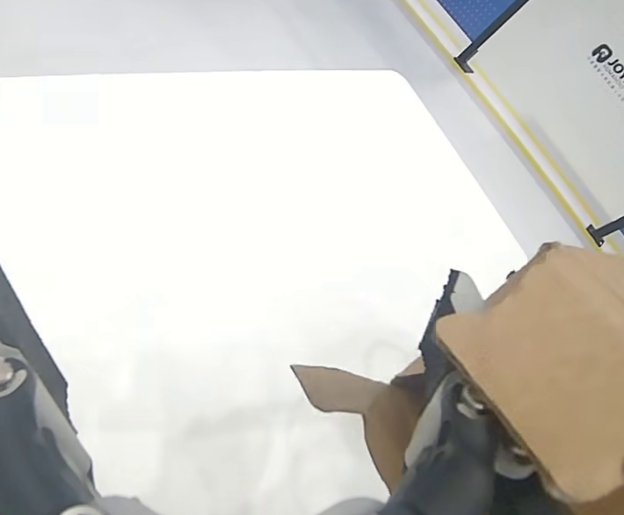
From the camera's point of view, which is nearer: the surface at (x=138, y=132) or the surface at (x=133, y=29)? The surface at (x=138, y=132)
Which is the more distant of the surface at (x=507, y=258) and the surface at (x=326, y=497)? The surface at (x=507, y=258)
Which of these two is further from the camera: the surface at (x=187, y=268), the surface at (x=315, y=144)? The surface at (x=315, y=144)
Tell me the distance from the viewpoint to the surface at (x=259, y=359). 330 mm
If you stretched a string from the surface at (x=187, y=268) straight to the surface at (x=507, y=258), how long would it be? 523 mm
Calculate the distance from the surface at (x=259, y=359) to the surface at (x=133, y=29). 1409 mm
